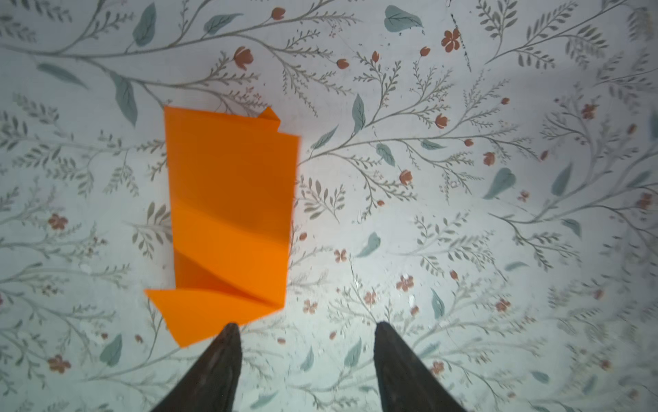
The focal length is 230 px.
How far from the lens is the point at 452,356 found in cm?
23.4

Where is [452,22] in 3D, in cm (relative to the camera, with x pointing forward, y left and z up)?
(18.9, -11.9, 13.9)

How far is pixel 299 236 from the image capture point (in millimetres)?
207

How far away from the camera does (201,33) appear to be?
180 mm

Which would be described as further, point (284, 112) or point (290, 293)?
point (290, 293)

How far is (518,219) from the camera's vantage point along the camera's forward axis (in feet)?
0.712

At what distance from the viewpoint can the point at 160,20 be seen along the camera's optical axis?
0.177 m

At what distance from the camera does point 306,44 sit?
0.185 metres

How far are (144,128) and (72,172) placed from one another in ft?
0.230

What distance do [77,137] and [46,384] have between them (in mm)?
220

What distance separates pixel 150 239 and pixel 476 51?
1.036 feet

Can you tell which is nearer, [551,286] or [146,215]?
[146,215]

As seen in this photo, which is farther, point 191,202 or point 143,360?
point 143,360

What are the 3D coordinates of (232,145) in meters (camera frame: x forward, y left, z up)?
(0.189, 0.063, 0.045)

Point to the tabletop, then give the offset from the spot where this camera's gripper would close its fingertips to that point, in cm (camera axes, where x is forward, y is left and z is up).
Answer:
(463, 214), offset (11.9, -14.4, 4.2)

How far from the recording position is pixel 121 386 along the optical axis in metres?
0.219

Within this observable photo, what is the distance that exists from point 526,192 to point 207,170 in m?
0.288

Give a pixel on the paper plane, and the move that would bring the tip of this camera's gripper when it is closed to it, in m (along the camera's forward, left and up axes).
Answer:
[228, 214], offset (0.103, 0.068, 0.043)

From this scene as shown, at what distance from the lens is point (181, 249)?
0.201m
